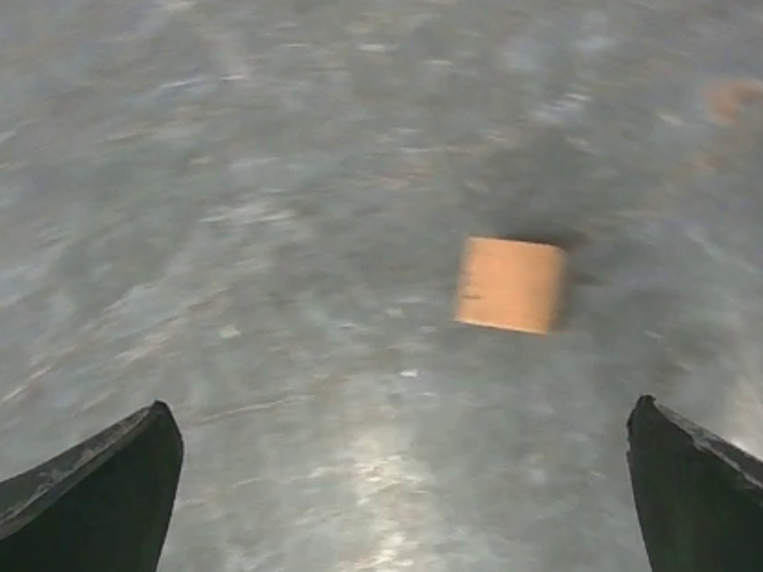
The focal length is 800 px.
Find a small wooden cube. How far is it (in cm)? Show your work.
Pixel: (508, 292)
Opposite edges: (462, 277), (558, 292)
Span in pixels = √((558 − 462)² + (292 − 277)²) = 97 px
Physical span ≈ 3.3 cm
Depth = focal length × physical span ÷ span in pixels = 800 × 3.3 ÷ 97 = 27.2 cm
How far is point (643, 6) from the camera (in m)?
0.288
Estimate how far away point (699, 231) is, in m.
0.281
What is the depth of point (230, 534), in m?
0.332
